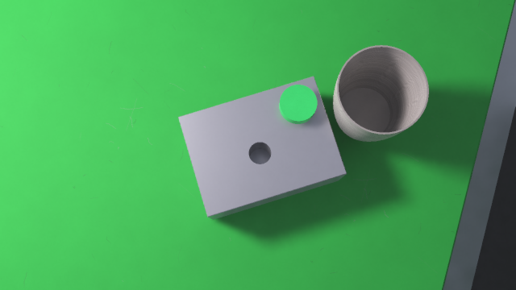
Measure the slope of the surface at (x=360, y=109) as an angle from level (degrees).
0
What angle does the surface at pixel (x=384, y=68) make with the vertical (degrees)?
7
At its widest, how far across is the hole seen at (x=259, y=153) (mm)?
20
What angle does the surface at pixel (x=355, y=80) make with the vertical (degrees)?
11
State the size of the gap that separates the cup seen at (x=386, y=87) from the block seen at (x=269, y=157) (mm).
8
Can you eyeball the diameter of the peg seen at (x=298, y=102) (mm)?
33
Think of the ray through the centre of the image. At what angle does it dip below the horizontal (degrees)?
80
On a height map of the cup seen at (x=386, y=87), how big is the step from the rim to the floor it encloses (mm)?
92
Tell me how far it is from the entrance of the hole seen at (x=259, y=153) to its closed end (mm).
39
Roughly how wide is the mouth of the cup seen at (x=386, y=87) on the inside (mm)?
73
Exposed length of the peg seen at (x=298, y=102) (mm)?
13
